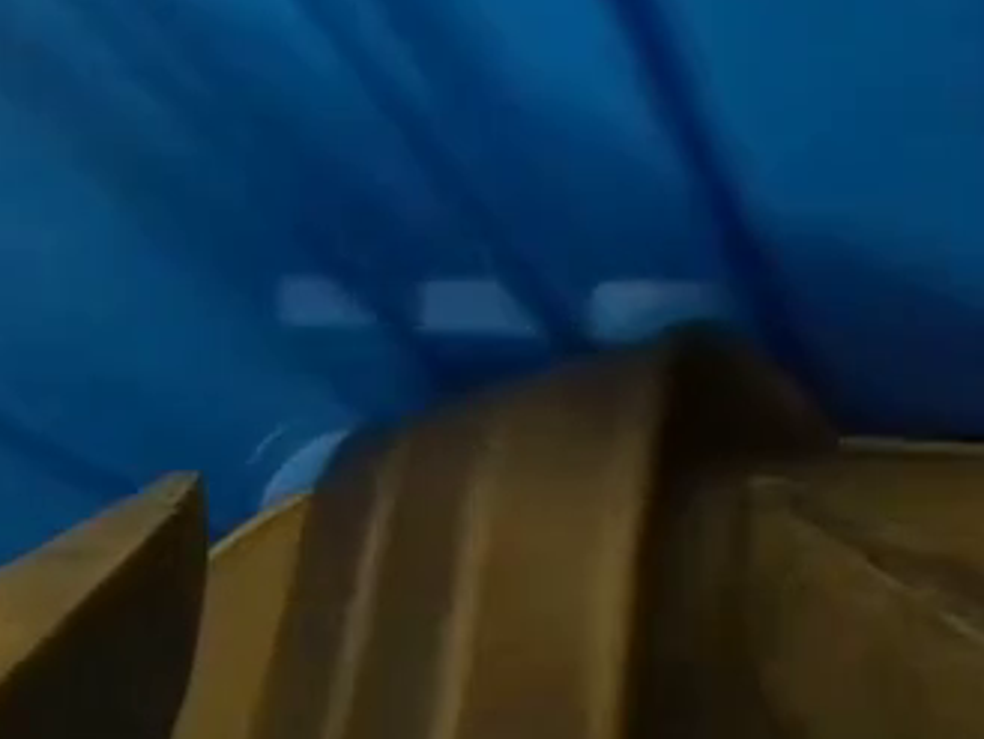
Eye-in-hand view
how far left right up down to get on the bin at (19, 157)
I need it in millimetres.
64 millimetres to the left and 33 millimetres up to line up with the bin at (19, 157).

How much more forward travel do the fingers need to be level with the bin at (19, 157)? I need it in millimetres.
Around 47 millimetres forward.

